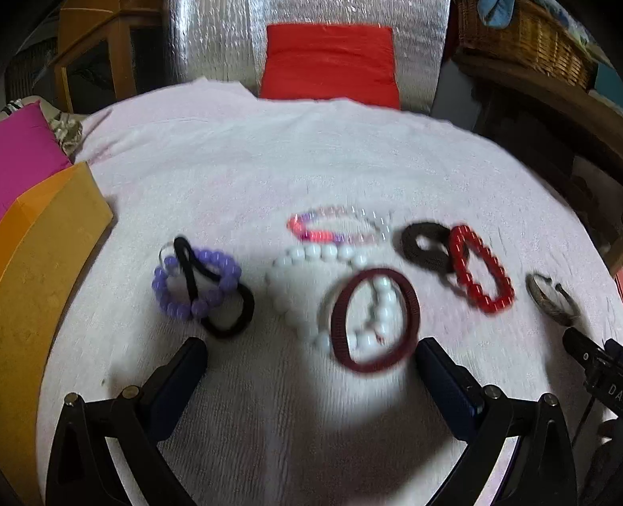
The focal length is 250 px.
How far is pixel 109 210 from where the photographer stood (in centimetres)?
15.9

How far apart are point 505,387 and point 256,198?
20.3cm

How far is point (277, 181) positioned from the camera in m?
0.196

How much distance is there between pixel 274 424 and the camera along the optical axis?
7.9cm

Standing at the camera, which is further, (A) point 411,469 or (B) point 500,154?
(B) point 500,154

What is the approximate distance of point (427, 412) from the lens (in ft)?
0.264

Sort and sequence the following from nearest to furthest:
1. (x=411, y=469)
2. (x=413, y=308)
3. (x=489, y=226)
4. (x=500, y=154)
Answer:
(x=411, y=469)
(x=413, y=308)
(x=489, y=226)
(x=500, y=154)

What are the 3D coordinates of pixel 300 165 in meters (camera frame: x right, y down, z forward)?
(-0.010, -0.081, 0.218)

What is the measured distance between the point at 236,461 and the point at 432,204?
0.697 ft

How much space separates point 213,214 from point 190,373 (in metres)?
0.117

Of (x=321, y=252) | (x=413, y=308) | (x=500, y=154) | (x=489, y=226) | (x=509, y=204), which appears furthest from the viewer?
(x=500, y=154)

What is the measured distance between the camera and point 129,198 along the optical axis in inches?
7.65

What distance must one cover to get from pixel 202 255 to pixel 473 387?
5.77 inches

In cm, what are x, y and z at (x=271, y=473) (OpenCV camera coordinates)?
(-1.5, 8.3, 6.4)

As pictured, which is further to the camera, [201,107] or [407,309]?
[201,107]

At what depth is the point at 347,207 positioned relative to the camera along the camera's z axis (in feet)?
0.563

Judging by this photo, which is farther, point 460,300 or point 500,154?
point 500,154

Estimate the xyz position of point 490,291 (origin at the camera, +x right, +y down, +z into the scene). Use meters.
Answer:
(0.115, 0.022, 0.126)

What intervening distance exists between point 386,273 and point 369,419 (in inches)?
2.87

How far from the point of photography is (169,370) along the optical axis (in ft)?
0.239

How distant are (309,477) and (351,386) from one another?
43 mm

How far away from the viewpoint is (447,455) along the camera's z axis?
6.5cm

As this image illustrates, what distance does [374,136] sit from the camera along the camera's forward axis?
0.296 meters
